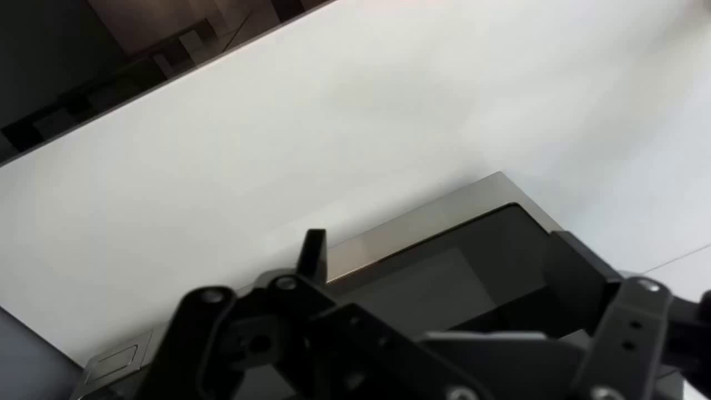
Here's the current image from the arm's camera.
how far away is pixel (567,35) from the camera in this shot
442 mm

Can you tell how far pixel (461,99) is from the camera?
461 mm

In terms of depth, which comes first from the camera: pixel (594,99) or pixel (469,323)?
pixel (469,323)

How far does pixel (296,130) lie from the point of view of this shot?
449 mm

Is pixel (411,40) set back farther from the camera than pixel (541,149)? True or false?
false

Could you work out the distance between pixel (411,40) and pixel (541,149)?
222 mm

